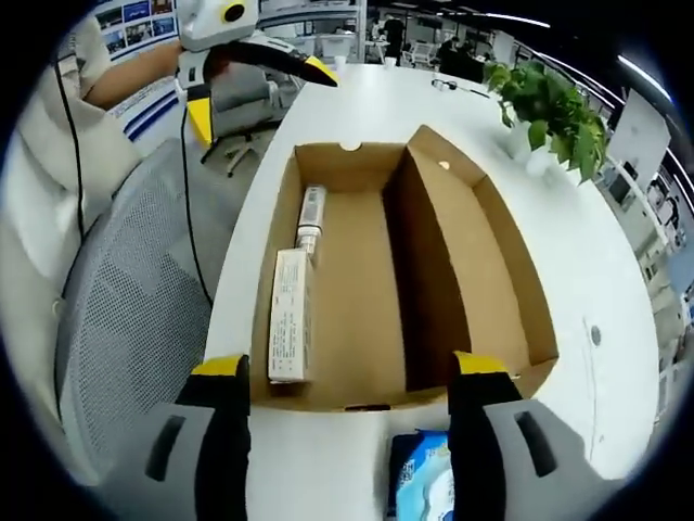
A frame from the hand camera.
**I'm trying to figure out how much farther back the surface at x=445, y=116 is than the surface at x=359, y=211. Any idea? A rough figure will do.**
Roughly 244 millimetres.

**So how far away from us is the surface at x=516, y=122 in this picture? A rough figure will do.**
Roughly 373 millimetres.

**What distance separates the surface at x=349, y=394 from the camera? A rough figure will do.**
Roughly 192 millimetres.

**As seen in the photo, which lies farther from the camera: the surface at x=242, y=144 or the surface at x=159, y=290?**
The surface at x=242, y=144.

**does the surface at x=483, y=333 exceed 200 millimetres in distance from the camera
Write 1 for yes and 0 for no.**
0

